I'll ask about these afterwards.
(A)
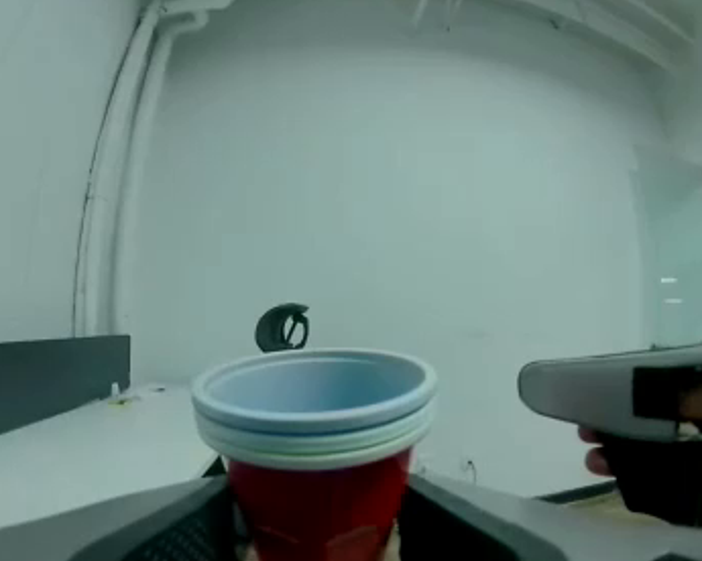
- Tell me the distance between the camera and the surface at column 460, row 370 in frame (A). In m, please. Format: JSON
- {"value_m": 1.48}
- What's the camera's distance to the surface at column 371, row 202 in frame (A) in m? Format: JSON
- {"value_m": 1.54}
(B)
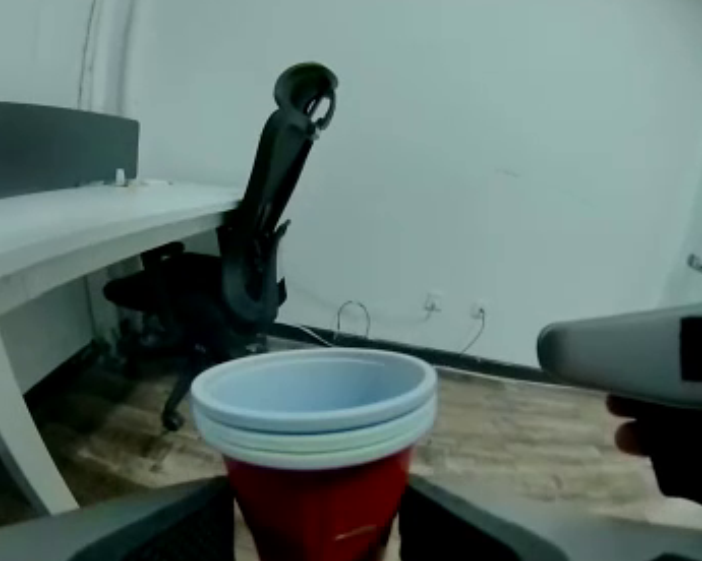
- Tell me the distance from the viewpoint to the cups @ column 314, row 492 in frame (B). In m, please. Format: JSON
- {"value_m": 0.06}
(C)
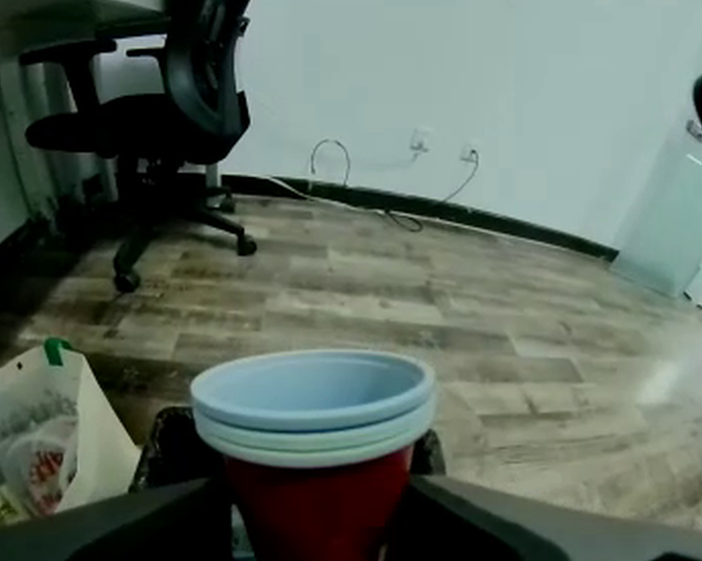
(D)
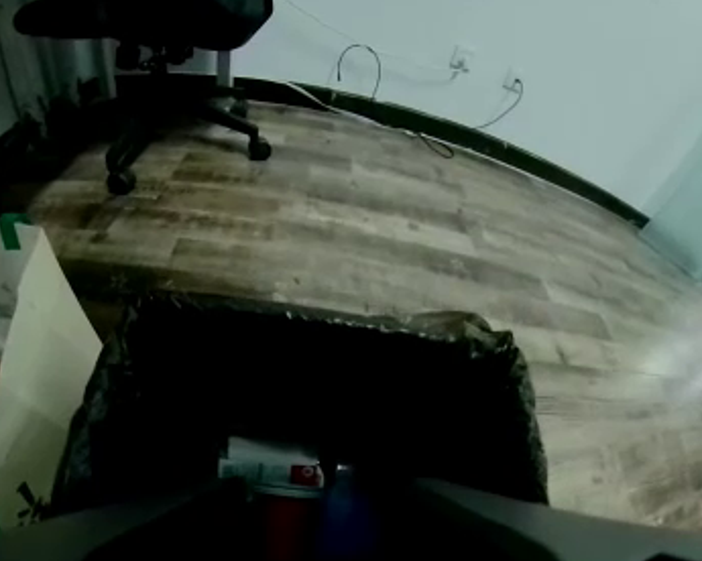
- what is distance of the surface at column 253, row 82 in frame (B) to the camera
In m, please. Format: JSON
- {"value_m": 1.19}
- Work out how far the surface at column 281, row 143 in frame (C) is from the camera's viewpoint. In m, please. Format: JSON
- {"value_m": 1.30}
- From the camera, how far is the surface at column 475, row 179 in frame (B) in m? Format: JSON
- {"value_m": 1.38}
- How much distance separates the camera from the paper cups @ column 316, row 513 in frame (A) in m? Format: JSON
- {"value_m": 0.07}
